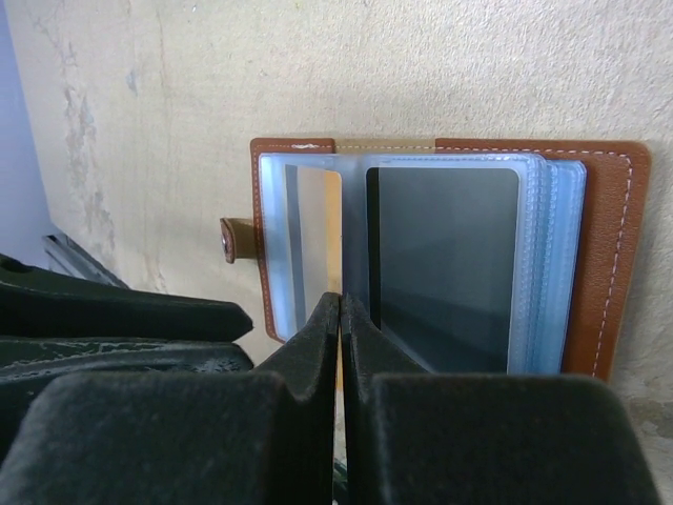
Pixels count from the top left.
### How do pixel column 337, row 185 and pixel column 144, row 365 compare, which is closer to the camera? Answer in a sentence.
Pretty sure it's pixel column 144, row 365.

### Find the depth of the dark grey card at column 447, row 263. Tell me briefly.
12.6 centimetres from the camera.

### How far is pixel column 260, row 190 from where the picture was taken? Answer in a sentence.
The depth is 19.0 centimetres.

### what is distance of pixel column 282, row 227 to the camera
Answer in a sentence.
That's 18.5 centimetres.

